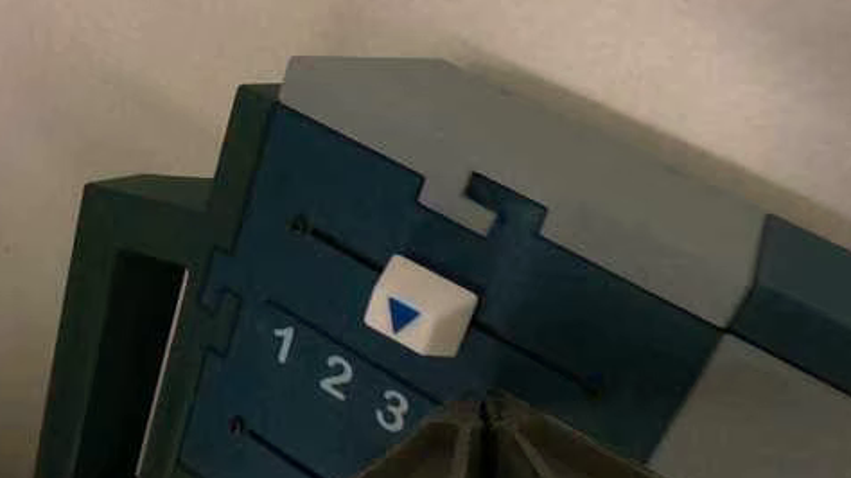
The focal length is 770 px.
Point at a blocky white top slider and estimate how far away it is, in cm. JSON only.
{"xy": [421, 308], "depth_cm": 14.1}
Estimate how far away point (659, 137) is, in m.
0.21
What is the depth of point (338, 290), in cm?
16.4
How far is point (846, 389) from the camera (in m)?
0.13
